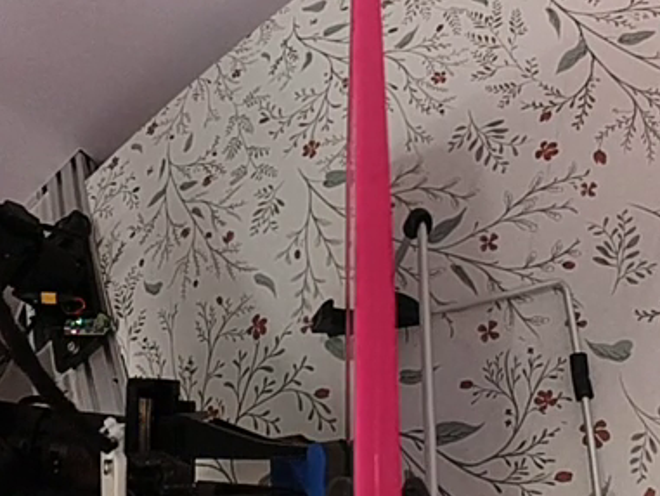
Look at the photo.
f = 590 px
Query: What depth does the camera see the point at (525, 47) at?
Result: 44.3cm
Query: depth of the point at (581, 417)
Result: 30.2cm
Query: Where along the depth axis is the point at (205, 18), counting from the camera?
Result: 68.8cm
